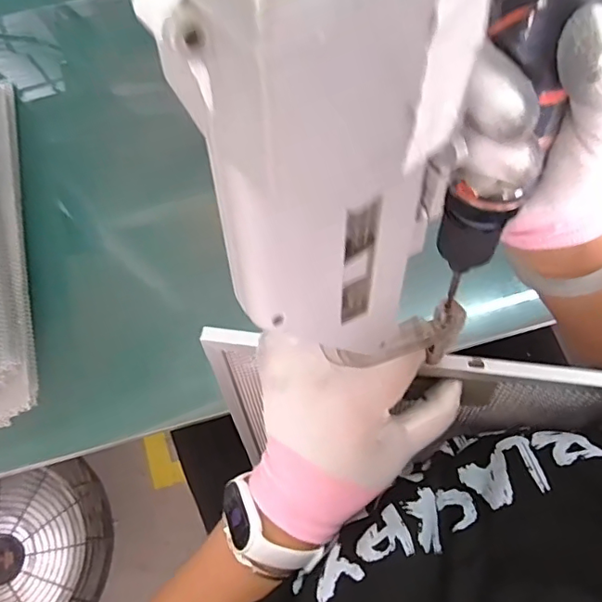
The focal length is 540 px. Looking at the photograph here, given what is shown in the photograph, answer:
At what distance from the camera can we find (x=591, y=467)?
10.84 inches

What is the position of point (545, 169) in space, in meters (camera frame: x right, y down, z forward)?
(0.096, -0.050, 0.201)

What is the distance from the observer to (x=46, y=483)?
102.5 centimetres

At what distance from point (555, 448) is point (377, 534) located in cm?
11.5

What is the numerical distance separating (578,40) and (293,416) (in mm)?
230

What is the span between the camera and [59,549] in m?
1.012

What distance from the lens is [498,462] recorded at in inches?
12.42

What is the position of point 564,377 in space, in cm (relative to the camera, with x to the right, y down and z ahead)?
(15.8, 4.6, 30.3)

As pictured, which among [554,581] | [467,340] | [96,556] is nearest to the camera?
[554,581]

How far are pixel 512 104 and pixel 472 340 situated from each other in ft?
1.300

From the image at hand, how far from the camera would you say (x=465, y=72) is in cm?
12.3

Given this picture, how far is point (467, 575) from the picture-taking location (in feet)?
0.870

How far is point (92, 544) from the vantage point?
1.059m

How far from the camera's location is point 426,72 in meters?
0.117

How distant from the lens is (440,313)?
27.9 centimetres

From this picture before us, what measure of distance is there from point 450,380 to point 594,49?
8.43 inches

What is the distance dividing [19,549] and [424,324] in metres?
0.941

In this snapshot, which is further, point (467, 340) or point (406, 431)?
point (467, 340)

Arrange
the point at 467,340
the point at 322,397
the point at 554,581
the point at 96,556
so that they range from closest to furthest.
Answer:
the point at 554,581 < the point at 322,397 < the point at 467,340 < the point at 96,556

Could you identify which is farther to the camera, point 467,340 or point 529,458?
point 467,340

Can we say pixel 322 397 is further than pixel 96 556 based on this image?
No

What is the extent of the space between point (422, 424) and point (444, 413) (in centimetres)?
1.6

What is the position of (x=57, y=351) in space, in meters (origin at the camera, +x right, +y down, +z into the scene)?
(-0.264, 0.059, 0.633)
